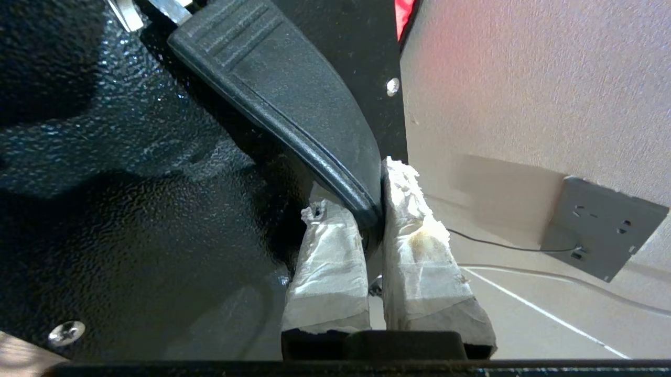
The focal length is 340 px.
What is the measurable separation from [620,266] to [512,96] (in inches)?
11.80

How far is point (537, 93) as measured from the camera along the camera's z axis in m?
0.34

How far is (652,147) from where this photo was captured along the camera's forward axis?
0.31 m

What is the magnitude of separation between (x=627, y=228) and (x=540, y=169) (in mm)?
121

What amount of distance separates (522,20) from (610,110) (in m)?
0.12

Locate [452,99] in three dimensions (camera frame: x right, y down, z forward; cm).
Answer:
(14.6, -11.1, 41.8)

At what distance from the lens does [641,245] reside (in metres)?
0.40

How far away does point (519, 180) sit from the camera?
452mm

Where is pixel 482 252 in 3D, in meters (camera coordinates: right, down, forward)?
(0.290, 0.126, 0.661)

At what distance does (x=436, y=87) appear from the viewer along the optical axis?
1.367 ft

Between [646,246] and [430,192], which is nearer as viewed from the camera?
[646,246]

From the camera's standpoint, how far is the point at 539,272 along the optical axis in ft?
1.94

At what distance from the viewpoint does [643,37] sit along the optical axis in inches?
10.12

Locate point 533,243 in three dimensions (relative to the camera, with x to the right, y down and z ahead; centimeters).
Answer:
(32.0, 8.9, 53.9)

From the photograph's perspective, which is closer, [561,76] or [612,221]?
[561,76]

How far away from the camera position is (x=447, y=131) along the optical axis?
46.5cm

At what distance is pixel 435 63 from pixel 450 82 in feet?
0.10

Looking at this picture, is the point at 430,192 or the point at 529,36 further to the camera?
the point at 430,192

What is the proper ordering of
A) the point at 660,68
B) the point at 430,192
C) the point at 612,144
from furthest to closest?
1. the point at 430,192
2. the point at 612,144
3. the point at 660,68

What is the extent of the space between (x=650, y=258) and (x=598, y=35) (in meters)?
0.32

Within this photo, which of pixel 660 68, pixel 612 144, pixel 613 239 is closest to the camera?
pixel 660 68

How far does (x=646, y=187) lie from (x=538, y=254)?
23.1 centimetres

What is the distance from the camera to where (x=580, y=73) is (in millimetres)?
304
